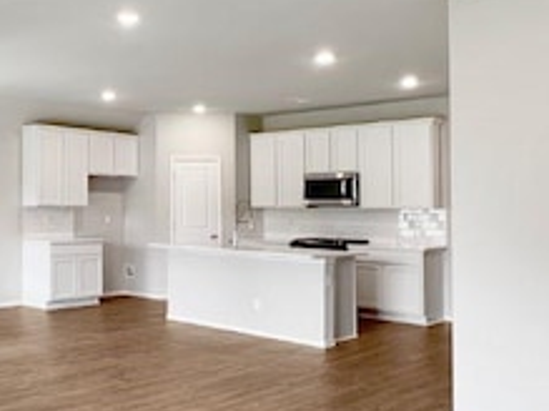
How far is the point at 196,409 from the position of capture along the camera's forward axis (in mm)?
4706

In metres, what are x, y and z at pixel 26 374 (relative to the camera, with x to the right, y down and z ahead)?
(-1.91, 1.32, 5.27)

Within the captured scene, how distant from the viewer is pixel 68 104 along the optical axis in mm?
8999

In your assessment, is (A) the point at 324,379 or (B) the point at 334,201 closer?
(A) the point at 324,379

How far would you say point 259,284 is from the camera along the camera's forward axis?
7527 millimetres

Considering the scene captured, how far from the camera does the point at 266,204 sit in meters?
10.1

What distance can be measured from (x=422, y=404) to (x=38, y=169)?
531cm

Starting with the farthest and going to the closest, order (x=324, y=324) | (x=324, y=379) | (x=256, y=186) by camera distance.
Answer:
(x=256, y=186), (x=324, y=324), (x=324, y=379)

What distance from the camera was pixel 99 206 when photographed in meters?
9.85

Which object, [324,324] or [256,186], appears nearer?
[324,324]

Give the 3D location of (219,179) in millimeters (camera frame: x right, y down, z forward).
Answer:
(-835, -374, 10299)

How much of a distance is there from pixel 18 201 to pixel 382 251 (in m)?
4.43

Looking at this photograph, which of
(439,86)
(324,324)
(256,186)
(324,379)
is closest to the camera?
(324,379)

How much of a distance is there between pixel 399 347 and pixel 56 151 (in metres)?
4.52

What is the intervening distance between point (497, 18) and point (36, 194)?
5789 millimetres

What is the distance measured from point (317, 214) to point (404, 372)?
409 cm

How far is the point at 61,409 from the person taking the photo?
446 cm

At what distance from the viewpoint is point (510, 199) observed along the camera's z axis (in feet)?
15.1

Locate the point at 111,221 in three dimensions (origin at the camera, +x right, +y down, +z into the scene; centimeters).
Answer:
(-234, 24, 1002)

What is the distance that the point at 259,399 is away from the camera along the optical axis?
5.07 m

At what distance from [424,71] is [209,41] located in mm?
2498

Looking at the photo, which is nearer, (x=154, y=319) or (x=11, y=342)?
(x=11, y=342)

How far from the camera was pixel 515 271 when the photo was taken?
15.1 feet
